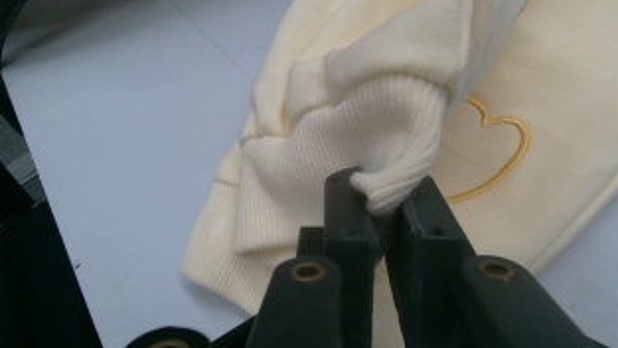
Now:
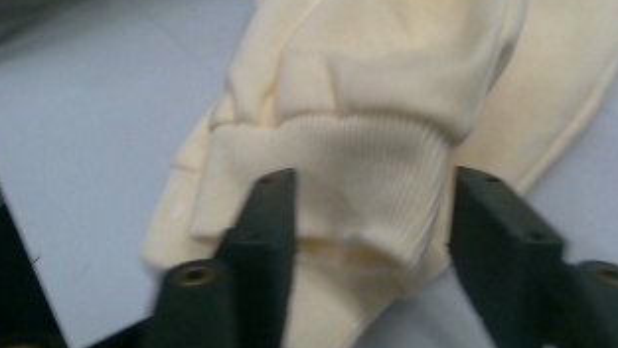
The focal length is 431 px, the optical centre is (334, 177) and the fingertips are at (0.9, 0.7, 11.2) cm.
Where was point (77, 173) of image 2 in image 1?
[117, 178]
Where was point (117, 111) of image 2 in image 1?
[156, 115]
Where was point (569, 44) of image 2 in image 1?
out of view
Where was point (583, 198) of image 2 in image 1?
out of view
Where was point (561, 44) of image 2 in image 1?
out of view
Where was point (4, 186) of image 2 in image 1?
[47, 188]
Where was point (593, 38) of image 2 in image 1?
out of view
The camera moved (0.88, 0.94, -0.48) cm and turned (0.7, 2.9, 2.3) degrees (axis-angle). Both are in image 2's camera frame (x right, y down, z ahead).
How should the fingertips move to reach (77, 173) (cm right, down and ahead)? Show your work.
Match in image 1: (117, 178)
Lens distortion: small
Corrected for the turn = (117, 178) rotated by (-0.7, -2.9, -2.3) degrees = (89, 193)
Shift in y = 193 − 173 = 20 px
Pixels from centre = 193 − 177 = 16 px
Depth = (focal length × move down − pixels from centre × move ahead) / shift = (431 × 0.94 − 16 × (-0.48)) / 20 = (405.14 − (-7.68)) / 20 = 412.82 / 20 = 20.6 cm
Right of the camera = (x − centre x) × depth / focal length = (77 − 334) × 20.6 / 431 = -12.3 cm
Down from the camera = (y − centre y) × depth / focal length = (173 − 177) × 20.6 / 431 = -0.2 cm
Offset = (right, down, depth) − fingertips = (-12.3, -0.2, 20.6) − (0.9, 0.7, 11.2) = (-13.2, -0.9, 9.4) cm
Would the fingertips close on that exact spot? no
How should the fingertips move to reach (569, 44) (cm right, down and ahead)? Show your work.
Match in image 1: out of view, so can't triangulate
Depth ≈ 17.3 cm
Right of the camera = (x − centre x) × depth / focal length = (569 − 334) × 17.3 / 431 = 9.4 cm
Down from the camera = (y − centre y) × depth / focal length = (44 − 177) × 17.3 / 431 = -5.3 cm
Offset = (right, down, depth) − fingertips = (9.4, -5.3, 17.3) − (0.9, 0.7, 11.2) = (8.5, -6.0, 6.1) cm
Would the fingertips close on that exact spot? no
